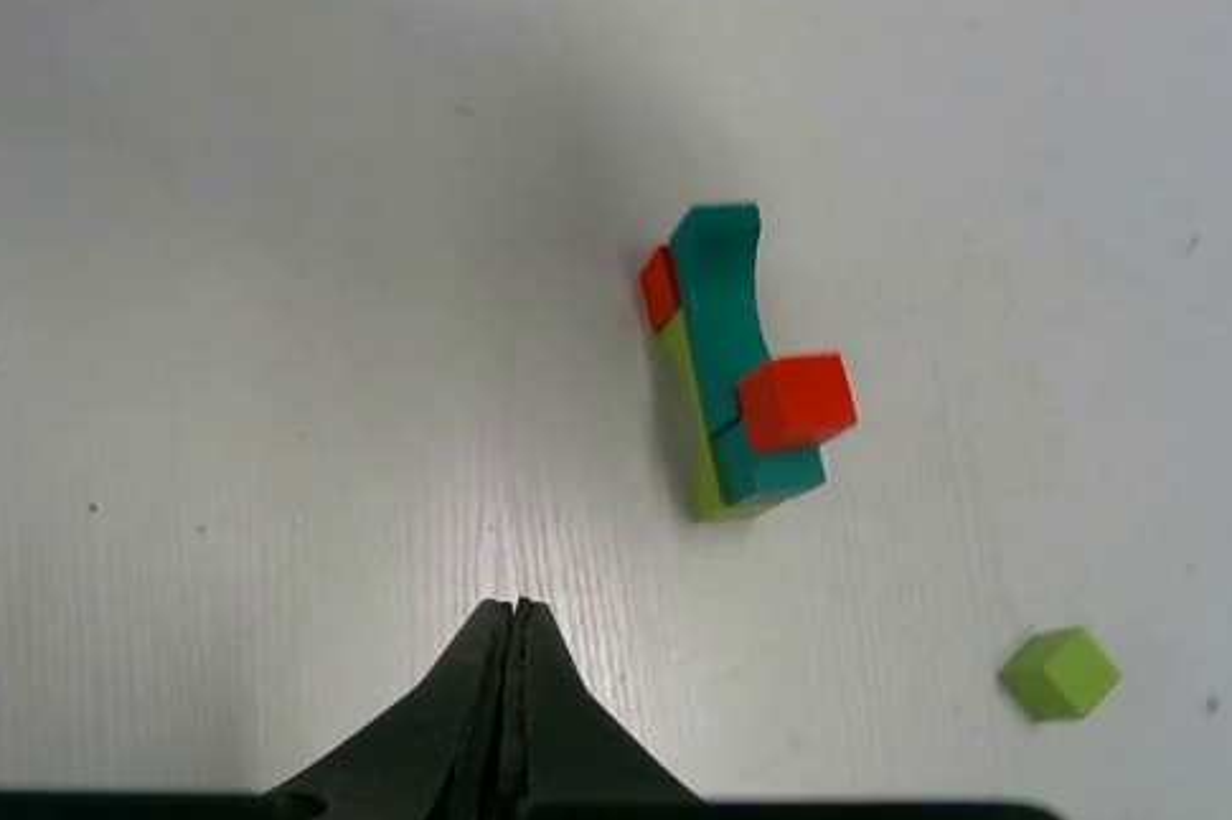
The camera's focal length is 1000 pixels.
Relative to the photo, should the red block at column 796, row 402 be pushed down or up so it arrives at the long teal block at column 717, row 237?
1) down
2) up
2)
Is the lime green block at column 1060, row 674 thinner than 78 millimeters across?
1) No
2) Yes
2)
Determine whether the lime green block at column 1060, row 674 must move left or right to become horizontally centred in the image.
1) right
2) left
2)
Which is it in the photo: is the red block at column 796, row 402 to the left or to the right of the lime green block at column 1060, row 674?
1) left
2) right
1)
